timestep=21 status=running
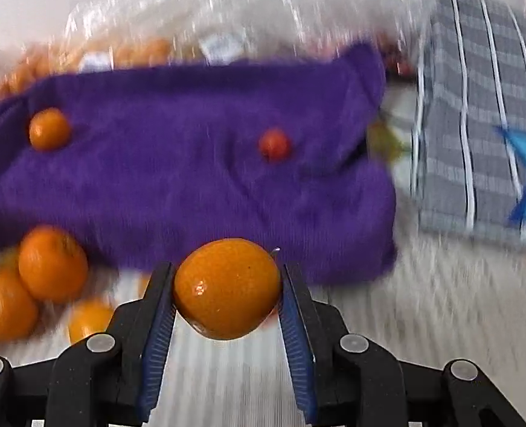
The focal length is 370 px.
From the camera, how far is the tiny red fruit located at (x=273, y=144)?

257mm

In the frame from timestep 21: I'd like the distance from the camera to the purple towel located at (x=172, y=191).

251mm

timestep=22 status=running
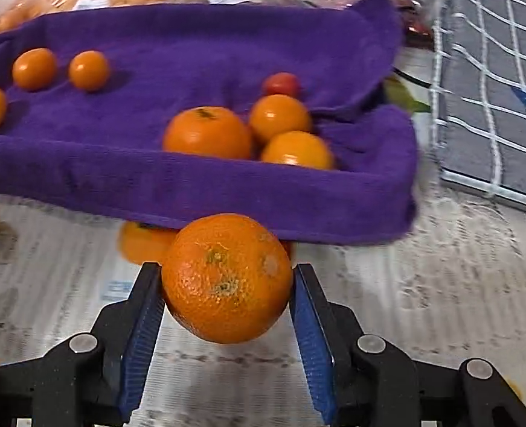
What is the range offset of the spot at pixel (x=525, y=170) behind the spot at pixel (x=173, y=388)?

48mm

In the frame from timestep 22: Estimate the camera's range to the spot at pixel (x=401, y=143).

163mm

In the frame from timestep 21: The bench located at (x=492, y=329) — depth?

168mm

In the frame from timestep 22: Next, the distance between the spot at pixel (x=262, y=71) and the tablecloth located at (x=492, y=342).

233mm

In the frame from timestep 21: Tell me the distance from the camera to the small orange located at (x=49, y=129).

286mm

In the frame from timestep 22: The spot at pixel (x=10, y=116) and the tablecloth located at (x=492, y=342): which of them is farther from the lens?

the spot at pixel (x=10, y=116)

